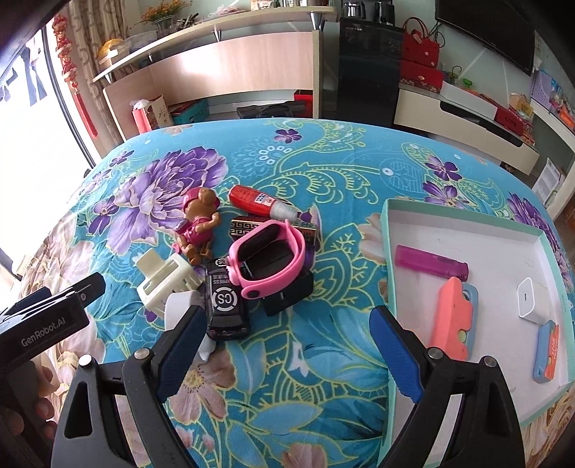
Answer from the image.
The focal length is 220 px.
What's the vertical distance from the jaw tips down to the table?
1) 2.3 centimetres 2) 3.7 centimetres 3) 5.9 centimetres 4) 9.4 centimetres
2

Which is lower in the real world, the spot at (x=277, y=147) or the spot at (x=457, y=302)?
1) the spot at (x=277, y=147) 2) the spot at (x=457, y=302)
1

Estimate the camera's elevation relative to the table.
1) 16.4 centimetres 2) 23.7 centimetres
1

